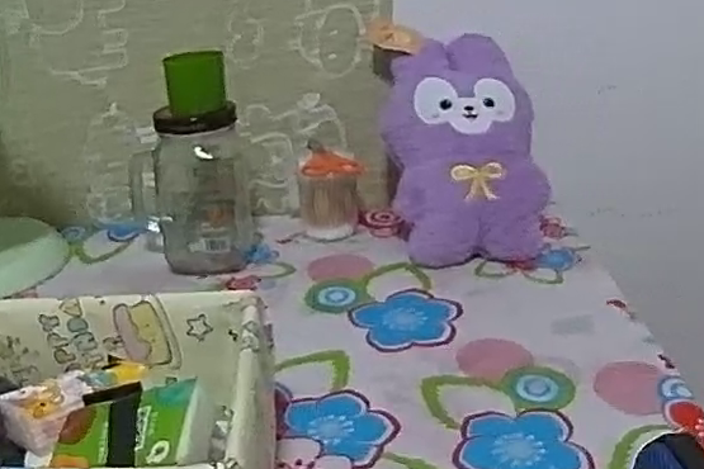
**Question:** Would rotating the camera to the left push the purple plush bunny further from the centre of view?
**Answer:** yes

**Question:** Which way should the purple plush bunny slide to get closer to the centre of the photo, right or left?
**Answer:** left

